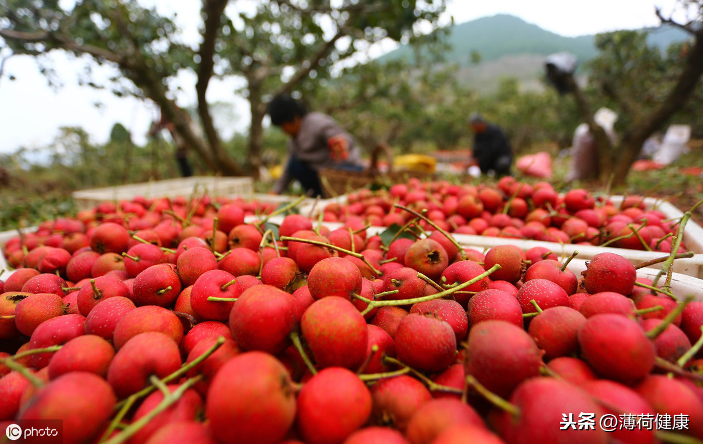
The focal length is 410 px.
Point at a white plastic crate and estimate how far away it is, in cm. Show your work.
Location: (166, 190)
Edges: (73, 197), (253, 183)
Span in pixels = sqrt((253 - 73)^2 + (197 - 183)^2) = 181 px
True span: about 58.3 cm
Distance from the camera = focal length * true span / span in pixels = 410 * 58.3 / 181 = 132.1 cm
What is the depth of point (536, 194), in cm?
78.9
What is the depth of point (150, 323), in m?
0.415
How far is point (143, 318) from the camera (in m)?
0.416
